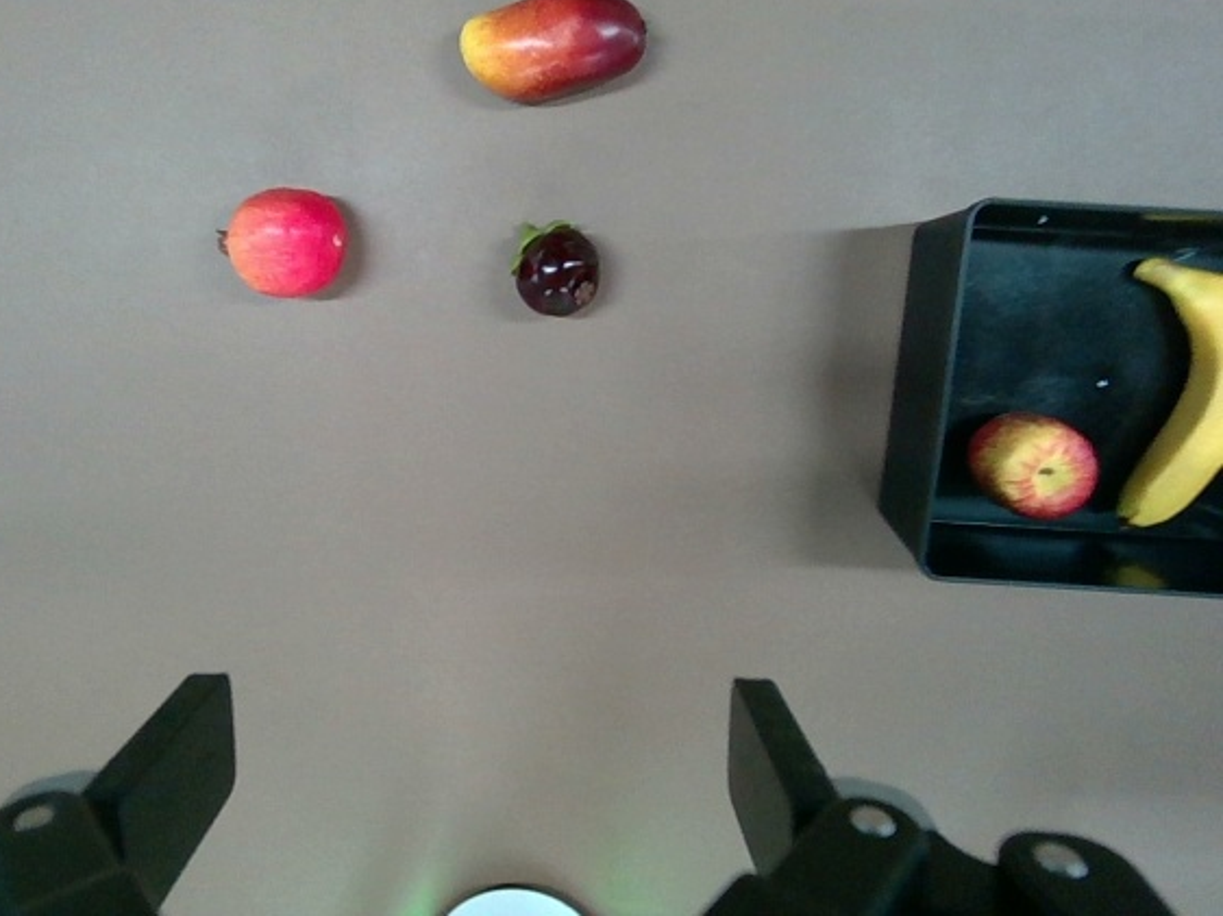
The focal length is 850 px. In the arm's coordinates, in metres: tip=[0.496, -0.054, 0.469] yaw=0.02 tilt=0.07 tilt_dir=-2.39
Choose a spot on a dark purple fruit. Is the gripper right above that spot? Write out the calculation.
Dark purple fruit: at (558, 262)
Going straight down, the gripper lands at: (553, 400)
Error right in the image ~ 0.006 m
Error up in the image ~ 0.101 m
Image right, in the arm's axes = (cos(yaw), sin(yaw)) = (cos(0.02), sin(0.02)) = (1.000, 0.020)
Image up, in the arm's axes = (-sin(yaw), cos(yaw)) = (-0.020, 1.000)
Move = error right * image right + error up * image up = 0.006 * (1.000, 0.020) + 0.101 * (-0.020, 1.000) = (0.004, 0.101) m
Goal = tip + move = (0.496, -0.054) + (0.004, 0.101) = (0.500, 0.047) m
Length of the move = sqrt(0.004**2 + 0.101**2) = 0.101 m
Lined up (within 0.02 m)? 0.101 >= 0.02, so no
